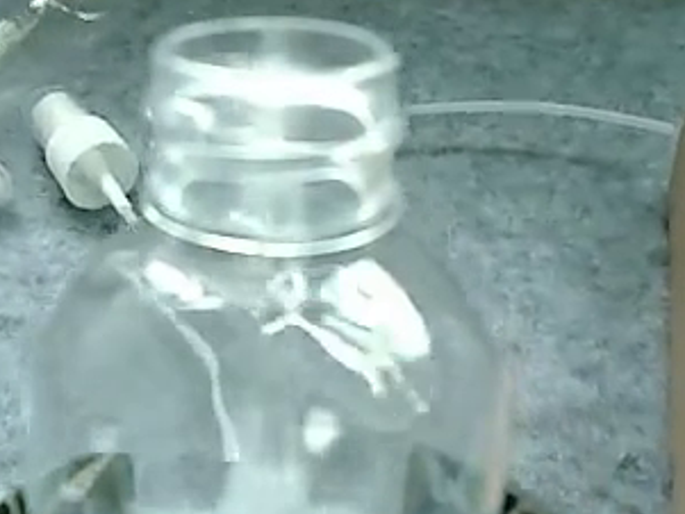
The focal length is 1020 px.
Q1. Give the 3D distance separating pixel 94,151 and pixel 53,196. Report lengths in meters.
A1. 0.026

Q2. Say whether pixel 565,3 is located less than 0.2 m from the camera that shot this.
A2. Nope

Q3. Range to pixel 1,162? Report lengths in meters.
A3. 0.314

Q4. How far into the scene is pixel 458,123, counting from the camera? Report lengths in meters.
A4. 0.324

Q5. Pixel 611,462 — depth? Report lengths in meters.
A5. 0.244

